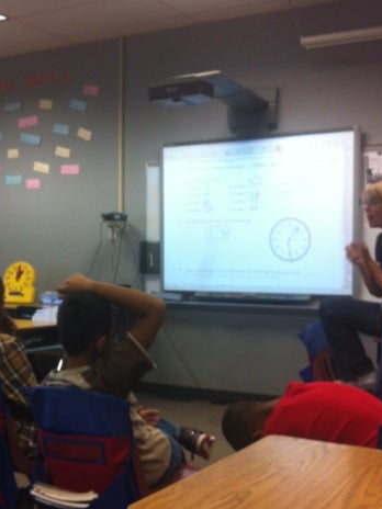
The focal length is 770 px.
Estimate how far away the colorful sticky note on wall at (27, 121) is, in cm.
652.3
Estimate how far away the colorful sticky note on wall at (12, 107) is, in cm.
658.6
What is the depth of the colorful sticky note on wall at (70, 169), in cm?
631.6
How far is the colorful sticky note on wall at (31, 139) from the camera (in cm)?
651.2
